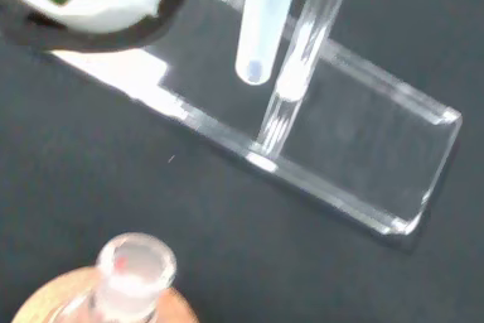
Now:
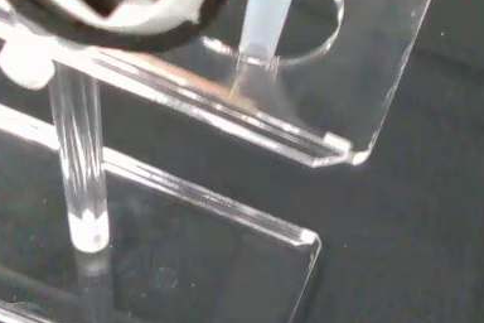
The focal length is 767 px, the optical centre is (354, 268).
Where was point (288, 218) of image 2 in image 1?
[436, 97]
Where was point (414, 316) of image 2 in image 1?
out of view
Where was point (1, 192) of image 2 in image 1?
[218, 46]
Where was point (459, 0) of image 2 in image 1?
out of view
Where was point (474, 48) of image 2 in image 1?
out of view
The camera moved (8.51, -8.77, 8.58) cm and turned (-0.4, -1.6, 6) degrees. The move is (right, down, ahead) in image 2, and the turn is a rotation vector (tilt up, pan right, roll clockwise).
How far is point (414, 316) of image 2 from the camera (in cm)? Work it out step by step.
Same point in image 1: out of view, so can't triangulate
Depth by eye: about 38.8 cm
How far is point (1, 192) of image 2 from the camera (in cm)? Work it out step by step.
Same point in image 1: (218, 46)
Lens distortion: too large to triangulate
Depth by eye: about 36.1 cm
